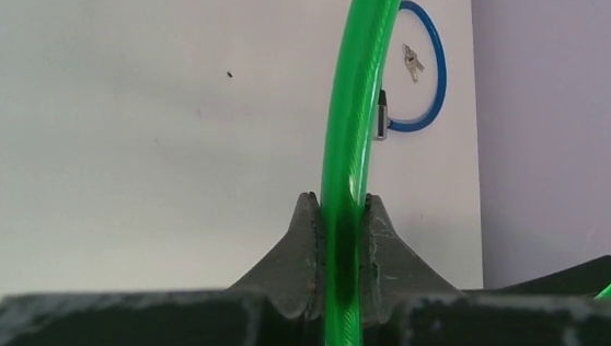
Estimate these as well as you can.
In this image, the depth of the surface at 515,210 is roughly 31.9 inches.
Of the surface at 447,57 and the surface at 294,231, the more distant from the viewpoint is the surface at 447,57.
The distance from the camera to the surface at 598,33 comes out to 28.5 inches.
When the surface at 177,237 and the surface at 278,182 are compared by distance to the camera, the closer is the surface at 177,237.
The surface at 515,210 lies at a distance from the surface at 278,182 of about 21.2 inches.
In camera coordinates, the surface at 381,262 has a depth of 3.5 inches.
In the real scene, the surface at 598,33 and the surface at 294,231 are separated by 32.5 inches, point to point.
